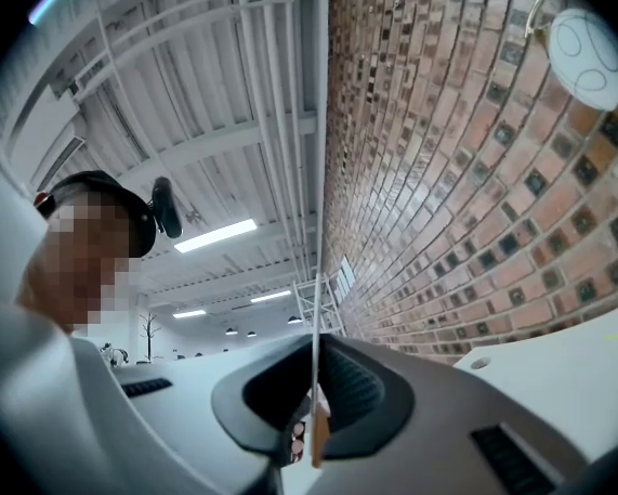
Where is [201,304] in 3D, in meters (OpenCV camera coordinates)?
(-3.580, 1.895, 4.774)

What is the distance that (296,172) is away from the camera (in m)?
1.77

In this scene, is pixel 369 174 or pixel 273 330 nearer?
pixel 369 174

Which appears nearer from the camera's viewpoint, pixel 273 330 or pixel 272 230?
pixel 272 230

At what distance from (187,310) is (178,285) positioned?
3.980 feet

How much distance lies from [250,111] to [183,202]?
61.68 inches

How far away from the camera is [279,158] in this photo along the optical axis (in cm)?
164.6

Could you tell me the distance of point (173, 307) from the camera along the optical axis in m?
4.58

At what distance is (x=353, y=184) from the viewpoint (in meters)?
1.05

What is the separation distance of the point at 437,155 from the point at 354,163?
2.019 feet

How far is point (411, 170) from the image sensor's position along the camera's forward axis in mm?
514

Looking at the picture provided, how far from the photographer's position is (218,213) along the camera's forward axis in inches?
95.90

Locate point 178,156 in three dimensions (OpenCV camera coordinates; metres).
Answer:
(-1.374, -0.946, 1.329)

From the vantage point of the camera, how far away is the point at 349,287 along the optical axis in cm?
175.8

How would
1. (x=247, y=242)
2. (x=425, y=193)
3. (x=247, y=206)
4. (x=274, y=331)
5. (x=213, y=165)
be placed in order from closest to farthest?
(x=425, y=193) < (x=213, y=165) < (x=247, y=206) < (x=247, y=242) < (x=274, y=331)

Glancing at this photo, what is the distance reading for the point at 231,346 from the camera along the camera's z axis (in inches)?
185.66

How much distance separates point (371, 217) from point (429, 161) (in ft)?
1.65

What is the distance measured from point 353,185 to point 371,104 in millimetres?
526

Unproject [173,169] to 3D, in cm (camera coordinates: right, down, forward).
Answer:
(-147.4, -84.4, 140.1)

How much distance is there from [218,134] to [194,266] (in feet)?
10.25

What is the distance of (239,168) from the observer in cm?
191.8

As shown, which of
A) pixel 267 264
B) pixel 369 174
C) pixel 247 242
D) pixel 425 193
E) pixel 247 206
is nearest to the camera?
pixel 425 193

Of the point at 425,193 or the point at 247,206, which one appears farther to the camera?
the point at 247,206
